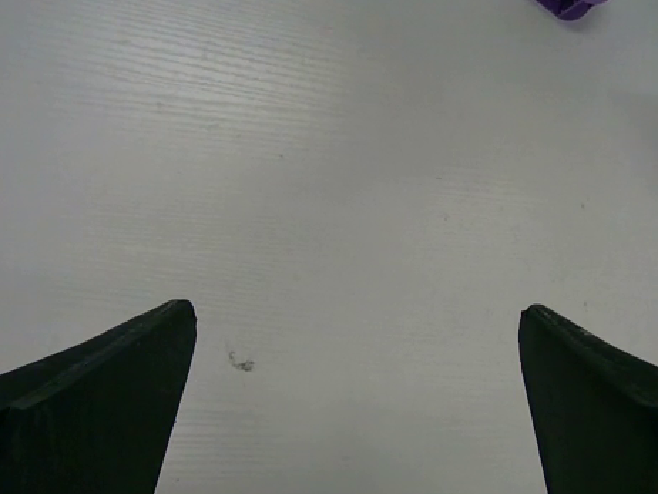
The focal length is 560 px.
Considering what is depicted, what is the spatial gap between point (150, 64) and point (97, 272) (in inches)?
4.91

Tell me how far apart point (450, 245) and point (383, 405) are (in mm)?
112

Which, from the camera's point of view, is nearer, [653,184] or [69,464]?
[69,464]

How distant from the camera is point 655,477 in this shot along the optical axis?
73 millimetres

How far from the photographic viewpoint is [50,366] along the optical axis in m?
0.10

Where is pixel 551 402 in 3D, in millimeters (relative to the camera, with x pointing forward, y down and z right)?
(117, 34, 49)

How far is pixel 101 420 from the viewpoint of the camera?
103 millimetres

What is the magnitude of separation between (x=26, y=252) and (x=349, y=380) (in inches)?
7.98

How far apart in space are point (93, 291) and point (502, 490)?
0.956 ft

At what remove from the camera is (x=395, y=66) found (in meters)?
0.35

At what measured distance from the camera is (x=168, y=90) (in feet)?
1.10

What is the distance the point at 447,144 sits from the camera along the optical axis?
35.8 centimetres

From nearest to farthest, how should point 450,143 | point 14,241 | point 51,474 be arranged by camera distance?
point 51,474 < point 14,241 < point 450,143

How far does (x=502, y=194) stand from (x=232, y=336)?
0.20m

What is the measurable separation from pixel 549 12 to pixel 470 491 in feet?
1.08

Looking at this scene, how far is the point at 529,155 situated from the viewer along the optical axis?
0.36 meters

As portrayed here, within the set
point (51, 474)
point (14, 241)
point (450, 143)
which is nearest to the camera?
point (51, 474)

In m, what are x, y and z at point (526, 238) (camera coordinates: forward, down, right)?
(0.366, -0.006, 0.133)

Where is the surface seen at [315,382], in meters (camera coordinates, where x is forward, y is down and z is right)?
(0.349, 0.085, -0.008)

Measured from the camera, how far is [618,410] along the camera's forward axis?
0.277ft

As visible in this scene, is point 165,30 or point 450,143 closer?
point 165,30

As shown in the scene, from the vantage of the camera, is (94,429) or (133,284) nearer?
(94,429)

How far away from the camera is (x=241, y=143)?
0.34 meters
